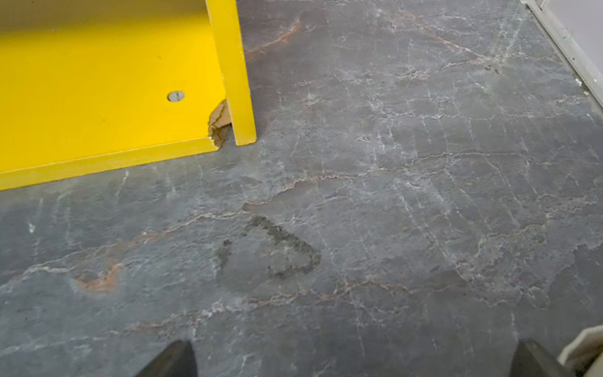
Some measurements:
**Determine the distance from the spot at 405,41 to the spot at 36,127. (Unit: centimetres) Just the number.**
25.0

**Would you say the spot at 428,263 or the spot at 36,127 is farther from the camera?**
spot at 36,127

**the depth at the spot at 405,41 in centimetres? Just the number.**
28.5

